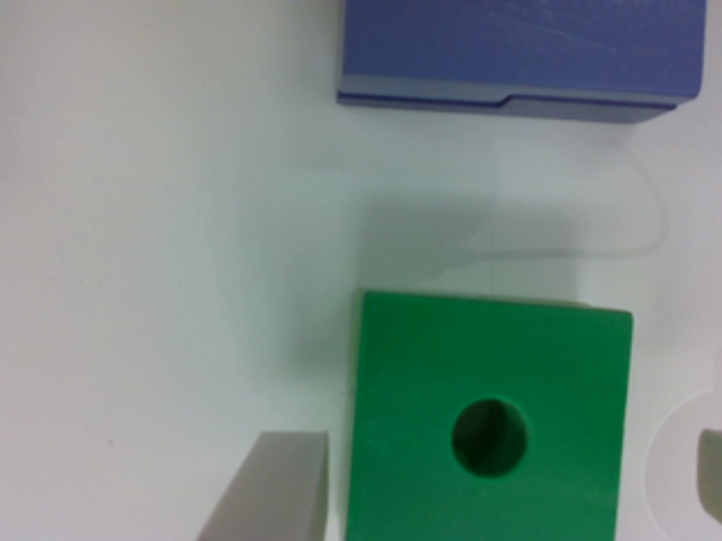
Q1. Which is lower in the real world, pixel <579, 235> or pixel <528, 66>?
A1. pixel <579, 235>

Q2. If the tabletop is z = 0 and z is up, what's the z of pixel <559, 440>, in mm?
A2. 31 millimeters

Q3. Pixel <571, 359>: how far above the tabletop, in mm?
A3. 32 millimeters

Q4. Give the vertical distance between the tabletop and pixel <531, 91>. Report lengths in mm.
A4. 22 millimeters

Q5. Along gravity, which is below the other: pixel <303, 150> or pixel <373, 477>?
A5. pixel <303, 150>

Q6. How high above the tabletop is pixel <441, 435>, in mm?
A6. 31 millimeters

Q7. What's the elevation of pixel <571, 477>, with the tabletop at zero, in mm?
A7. 31 millimeters

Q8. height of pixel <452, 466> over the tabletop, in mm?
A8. 31 millimeters

